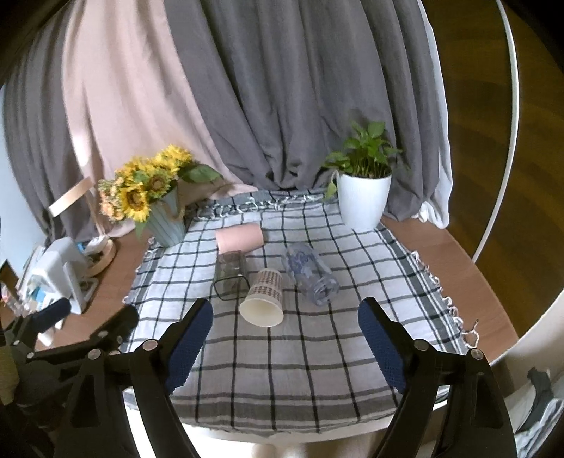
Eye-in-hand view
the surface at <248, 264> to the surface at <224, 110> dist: 0.40 m
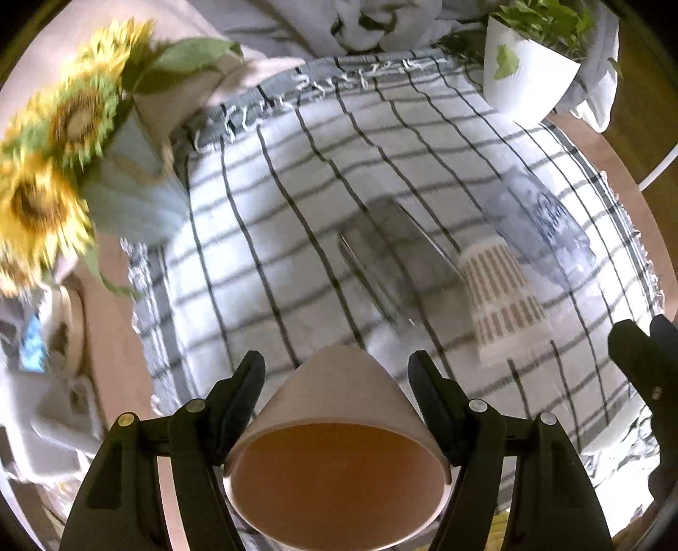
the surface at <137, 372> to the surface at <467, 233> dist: 0.42 m
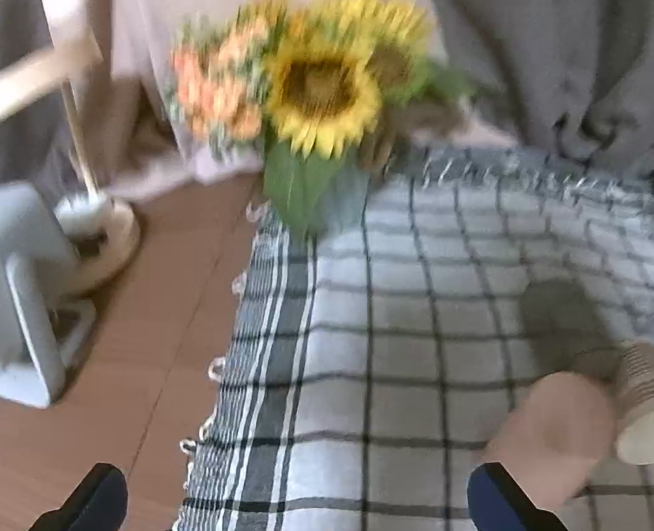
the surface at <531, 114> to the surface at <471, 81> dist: 0.10 m
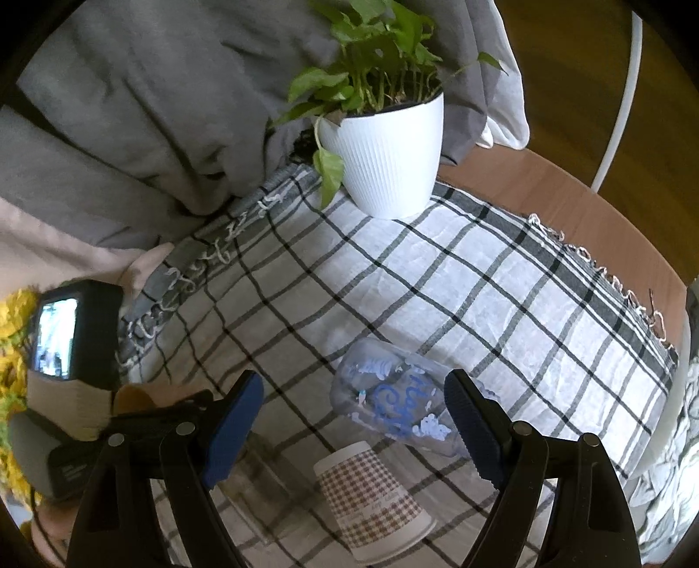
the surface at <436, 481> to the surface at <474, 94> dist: 0.44 m
